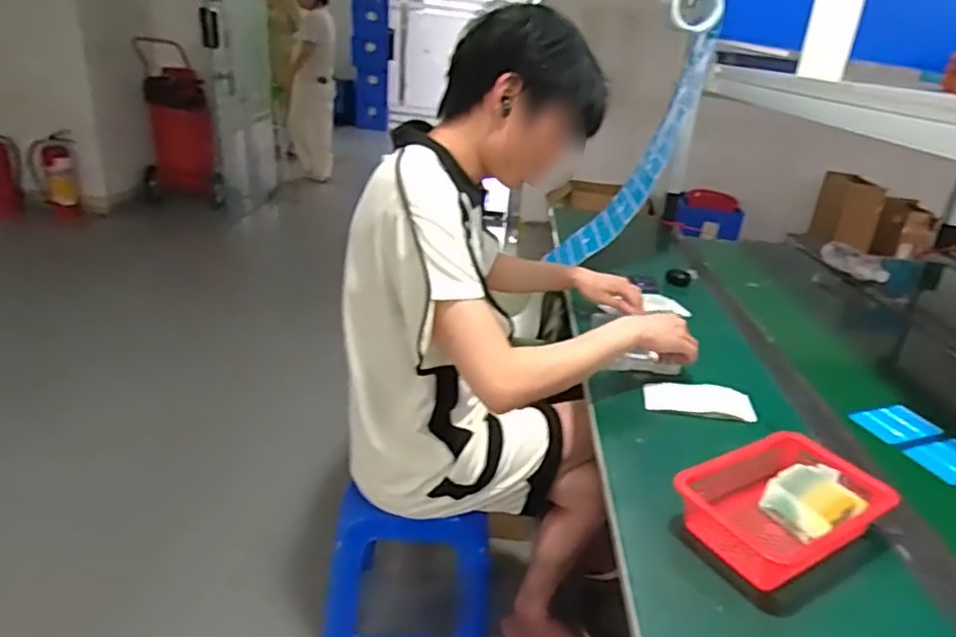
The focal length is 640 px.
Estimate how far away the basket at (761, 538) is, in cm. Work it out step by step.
Edges: (672, 481), (900, 500)
True span ≈ 26.4 cm
Apparent span = √((900 − 672)² + (500 − 481)²) = 229 px
Distance from the camera = focal length × true span ÷ apparent span = 640 × 26.4 ÷ 229 = 73.8 cm
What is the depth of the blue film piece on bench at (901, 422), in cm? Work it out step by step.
Edges: (849, 416), (942, 432)
True span ≈ 15.1 cm
Apparent span = √((942 − 849)² + (432 − 416)²) = 94 px
Distance from the camera = focal length × true span ÷ apparent span = 640 × 15.1 ÷ 94 = 102.8 cm
